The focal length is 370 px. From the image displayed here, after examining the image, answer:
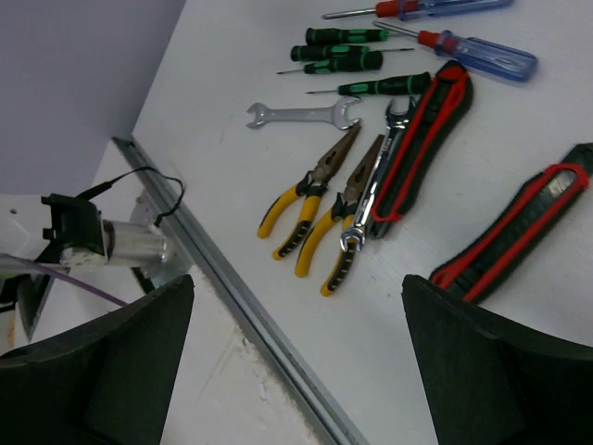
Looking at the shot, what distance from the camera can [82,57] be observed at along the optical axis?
611 mm

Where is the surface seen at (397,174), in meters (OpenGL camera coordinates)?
(0.083, 0.043, -0.312)

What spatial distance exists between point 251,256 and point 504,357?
0.375 metres

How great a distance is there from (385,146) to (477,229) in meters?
0.107

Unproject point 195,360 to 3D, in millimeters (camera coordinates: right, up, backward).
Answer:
(-137, -175, -471)

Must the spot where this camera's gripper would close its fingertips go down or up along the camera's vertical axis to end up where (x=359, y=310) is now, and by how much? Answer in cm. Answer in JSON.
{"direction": "down", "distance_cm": 5.5}

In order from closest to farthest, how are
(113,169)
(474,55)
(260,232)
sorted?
(474,55) → (260,232) → (113,169)

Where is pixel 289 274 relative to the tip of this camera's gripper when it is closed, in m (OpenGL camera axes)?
(-0.010, -0.030, -0.246)

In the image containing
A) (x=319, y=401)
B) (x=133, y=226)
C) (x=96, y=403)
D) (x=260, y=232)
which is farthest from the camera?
(x=133, y=226)

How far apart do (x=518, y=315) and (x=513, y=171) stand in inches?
4.11

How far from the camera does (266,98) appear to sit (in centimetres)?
45.0

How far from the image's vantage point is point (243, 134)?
0.472 meters

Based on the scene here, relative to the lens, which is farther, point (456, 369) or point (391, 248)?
point (391, 248)

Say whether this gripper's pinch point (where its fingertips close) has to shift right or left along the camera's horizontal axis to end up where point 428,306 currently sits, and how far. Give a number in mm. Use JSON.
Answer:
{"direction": "right", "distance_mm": 43}

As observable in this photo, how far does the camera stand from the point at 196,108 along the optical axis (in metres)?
0.550

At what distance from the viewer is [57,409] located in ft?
0.214

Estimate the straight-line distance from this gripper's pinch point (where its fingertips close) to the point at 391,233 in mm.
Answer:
195

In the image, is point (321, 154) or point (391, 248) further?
point (321, 154)

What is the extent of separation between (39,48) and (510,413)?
29.53 inches

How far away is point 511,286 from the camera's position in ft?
0.855

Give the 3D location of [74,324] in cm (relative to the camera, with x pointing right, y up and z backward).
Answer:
(-46.0, -20.3, -73.2)

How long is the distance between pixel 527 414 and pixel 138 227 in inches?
21.01

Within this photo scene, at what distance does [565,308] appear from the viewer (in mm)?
239

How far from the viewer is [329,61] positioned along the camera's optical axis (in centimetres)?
37.8

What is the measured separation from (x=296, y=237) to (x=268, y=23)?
11.33 inches

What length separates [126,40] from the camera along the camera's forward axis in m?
0.634
